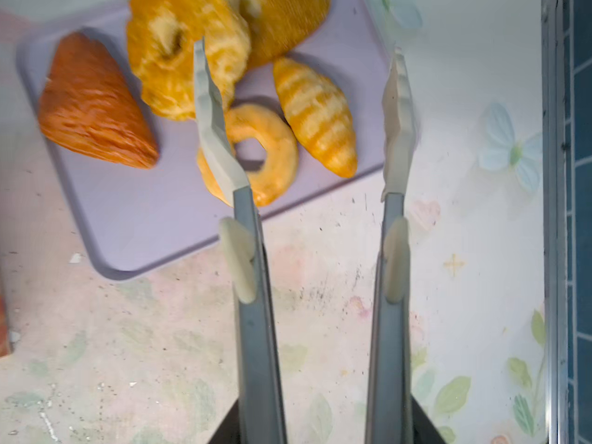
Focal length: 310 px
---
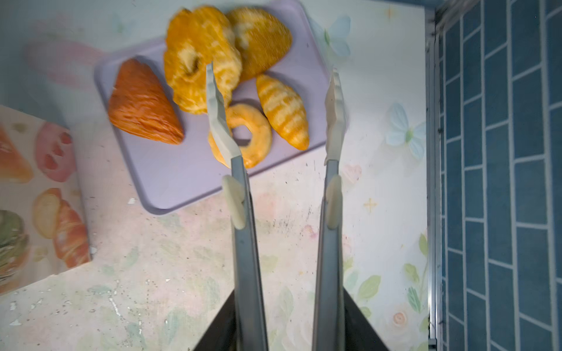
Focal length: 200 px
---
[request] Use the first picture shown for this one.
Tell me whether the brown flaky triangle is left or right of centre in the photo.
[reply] left
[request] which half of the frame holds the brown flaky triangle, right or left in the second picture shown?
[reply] left
